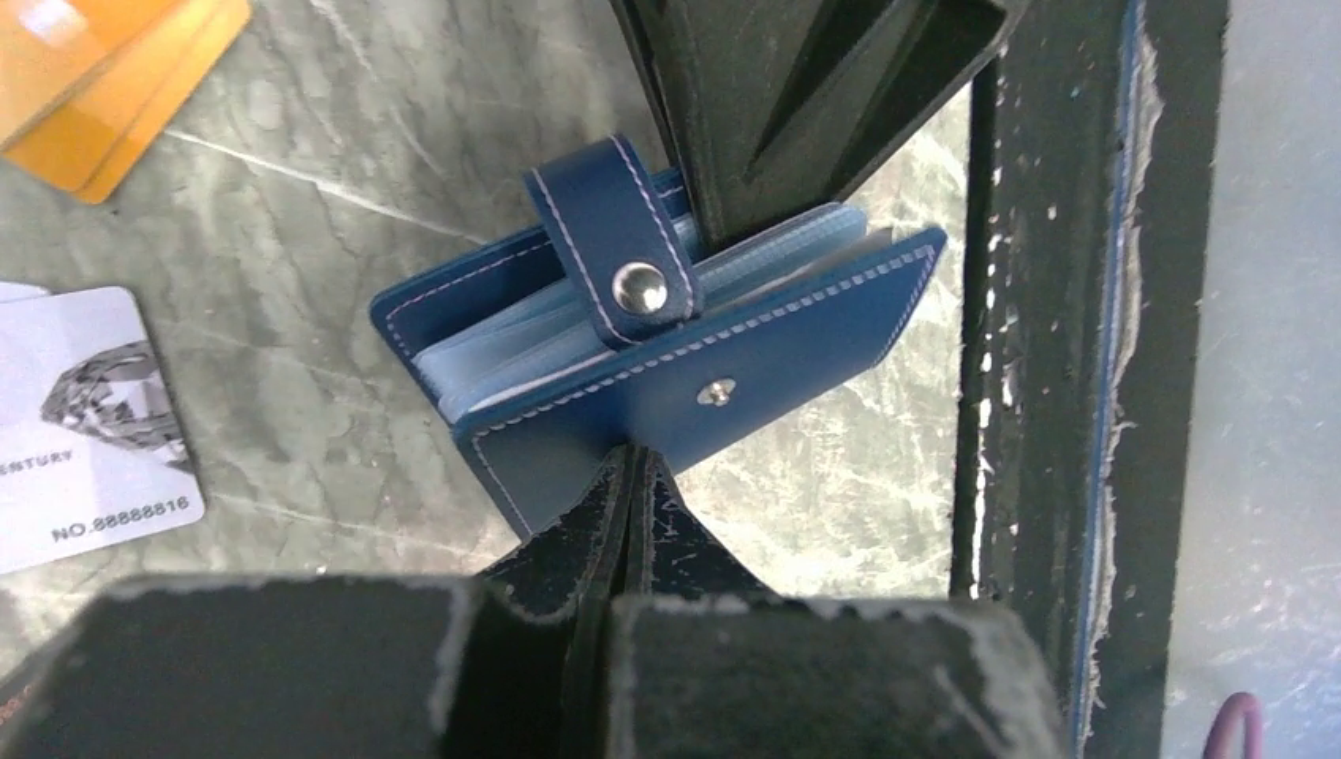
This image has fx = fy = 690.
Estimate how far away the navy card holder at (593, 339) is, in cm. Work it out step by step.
Real span ≈ 6.9 cm
Opposite edges: (587, 148), (745, 435)
Apparent span = √((745 − 587)² + (435 − 148)²) = 328 px
Distance from the camera = focal length × real span ÷ apparent span = 690 × 6.9 ÷ 328 = 14.5 cm
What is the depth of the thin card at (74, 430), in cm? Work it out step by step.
Real span ≈ 5.4 cm
Opposite edges: (41, 298), (104, 546)
Apparent span = √((104 − 41)² + (546 − 298)²) = 256 px
Distance from the camera = focal length × real span ÷ apparent span = 690 × 5.4 ÷ 256 = 14.6 cm
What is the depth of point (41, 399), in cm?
14.0
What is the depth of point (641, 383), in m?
0.126
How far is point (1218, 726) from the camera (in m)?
0.286
